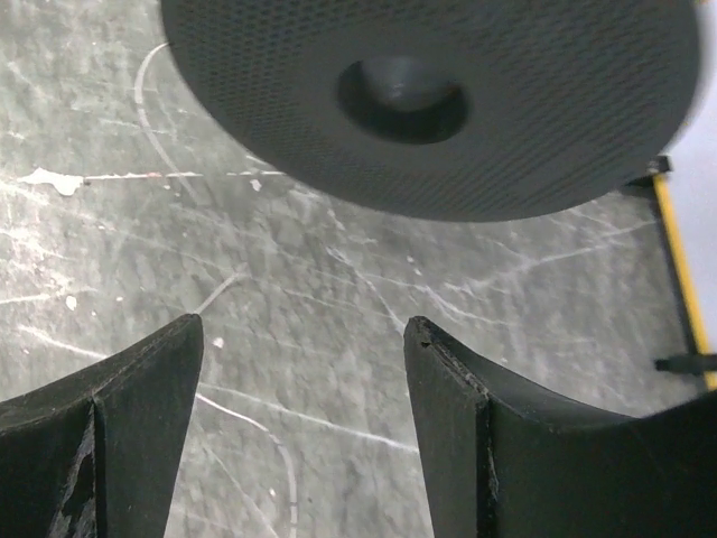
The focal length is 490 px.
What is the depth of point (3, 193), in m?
0.313
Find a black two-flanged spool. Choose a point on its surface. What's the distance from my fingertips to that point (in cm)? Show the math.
Where the fingertips would meet: at (303, 328), depth ≈ 14.9 cm
Black two-flanged spool: at (447, 109), depth ≈ 18.4 cm
Forward = object depth − fingertip depth = 18.4 − 14.9 = 3.5 cm
Right of the fingertips ≈ 5.3 cm
Down from the fingertips ≈ -7.8 cm
Straight-line distance = √(forward² + right² + down²) = √(3.5² + 5.3² + (-7.8)²) = 10.1 cm
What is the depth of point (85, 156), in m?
0.328
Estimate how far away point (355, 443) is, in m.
0.315
